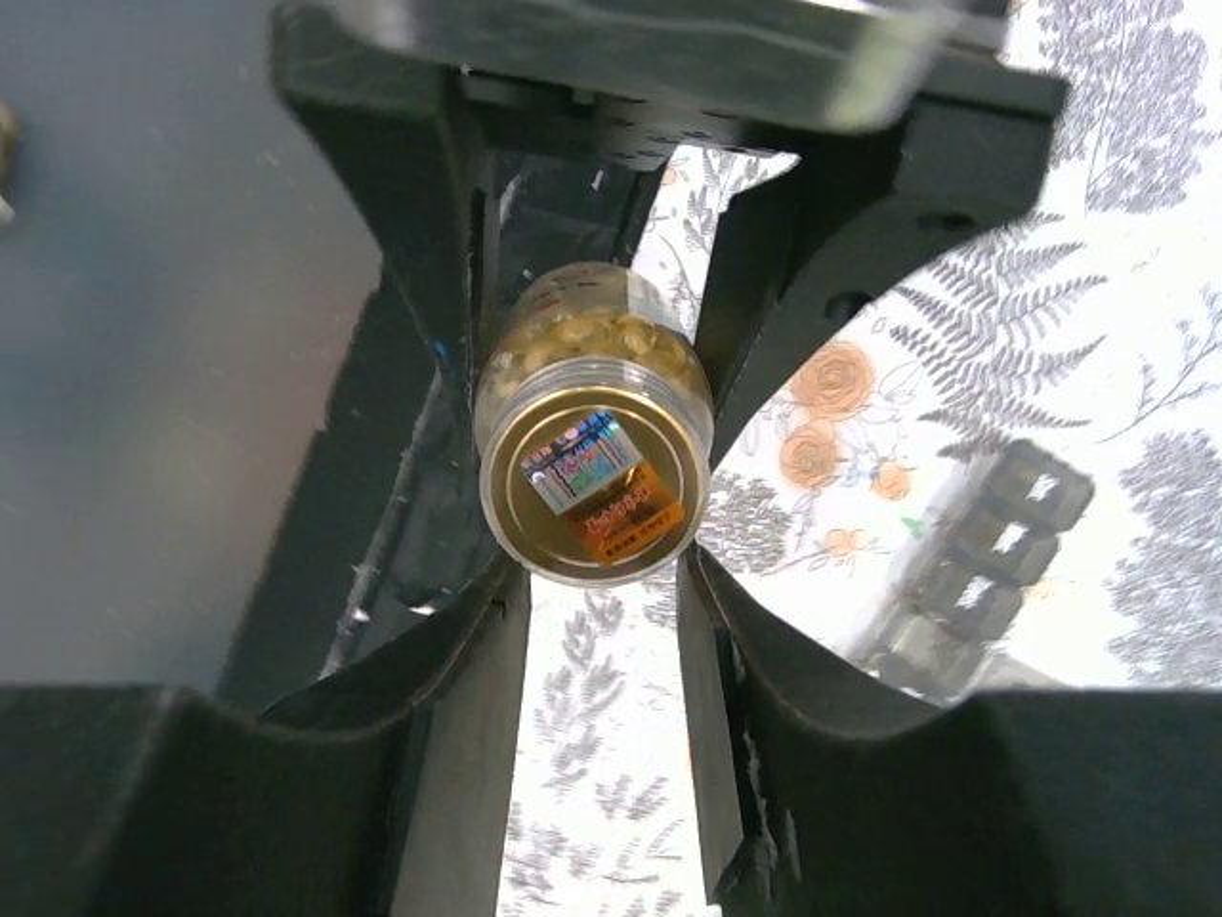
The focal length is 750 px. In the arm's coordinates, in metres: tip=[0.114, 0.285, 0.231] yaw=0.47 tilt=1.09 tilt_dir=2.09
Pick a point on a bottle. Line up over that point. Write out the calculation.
Bottle: pixel (592, 400)
Going straight down, the gripper lands at: (604, 563)
Offset right in the image ≈ 0.002 m
Offset up in the image ≈ 0.024 m
Image right, in the arm's axes = (cos(yaw), sin(yaw)) = (cos(0.47), sin(0.47)) = (0.892, 0.453)
Image up, in the arm's axes = (-sin(yaw), cos(yaw)) = (-0.453, 0.892)
Move = offset right * image right + offset up * image up = 0.002 * (0.892, 0.453) + 0.024 * (-0.453, 0.892) = (-0.009, 0.022) m
Goal = tip + move = (0.114, 0.285) + (-0.009, 0.022) = (0.105, 0.307) m
Length of the move = sqrt((-0.009)^2 + 0.022^2) = 0.024 m
Lined up before moving (within 0.02 m)? 0.024 >= 0.02, so no
